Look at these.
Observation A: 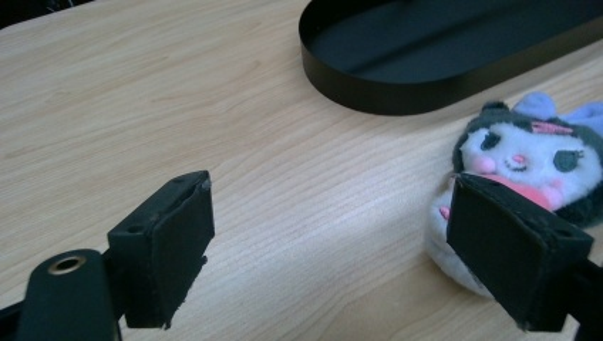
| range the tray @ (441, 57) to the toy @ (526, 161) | 0.151m |
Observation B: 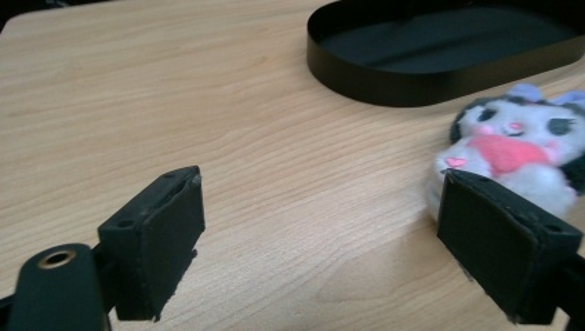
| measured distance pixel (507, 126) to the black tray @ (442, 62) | 0.154m |
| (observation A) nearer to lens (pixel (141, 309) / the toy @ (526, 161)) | Pixel (141, 309) |
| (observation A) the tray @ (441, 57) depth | 0.259m |
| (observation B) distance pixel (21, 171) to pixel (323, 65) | 0.230m |
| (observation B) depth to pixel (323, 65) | 0.246m |
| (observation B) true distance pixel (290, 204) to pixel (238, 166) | 0.047m |
